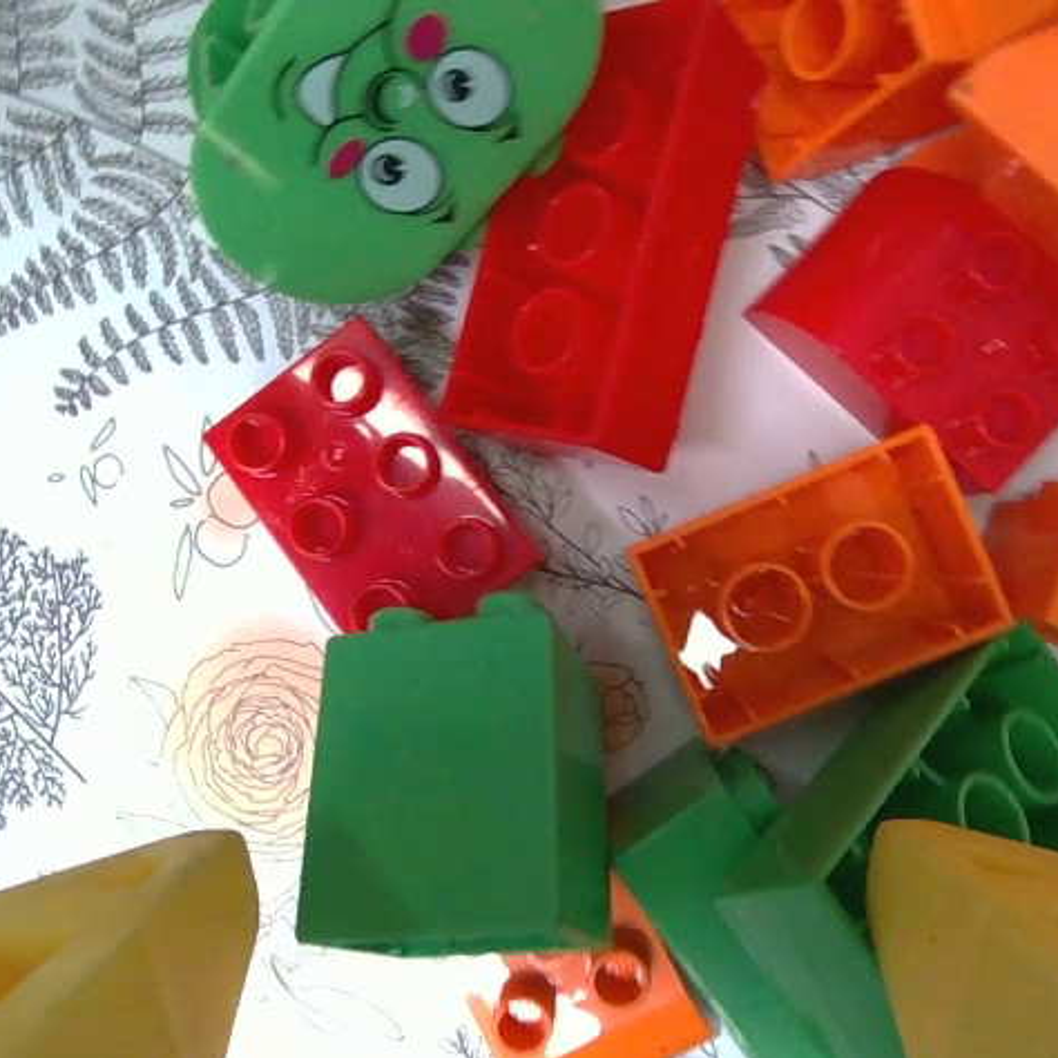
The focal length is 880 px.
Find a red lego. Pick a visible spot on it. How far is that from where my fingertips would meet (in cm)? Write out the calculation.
Where the fingertips would meet: at (562, 866), depth ≈ 9.3 cm
Red lego: at (581, 333), depth ≈ 12.3 cm
Forward = object depth − fingertip depth = 12.3 − 9.3 = 3.0 cm
Right of the fingertips ≈ 0.3 cm
Down from the fingertips ≈ -6.4 cm
Total distance = √(forward² + right² + down²) = √(3.0² + 0.3² + (-6.4)²) = 7.1 cm
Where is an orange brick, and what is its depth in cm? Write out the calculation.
Position in the image: (849, 574)
Edges: (670, 651), (972, 524)
Apparent size = √((972 − 670)² + (651 − 524)²) = 328 px
True size ≈ 4.7 cm
Depth = focal length × true size ÷ apparent size = 880 × 4.7 ÷ 328 = 12.6 cm
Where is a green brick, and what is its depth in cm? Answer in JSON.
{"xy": [458, 838], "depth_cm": 9.9}
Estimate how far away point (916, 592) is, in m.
0.127
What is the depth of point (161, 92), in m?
0.157
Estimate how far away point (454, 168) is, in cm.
12.2
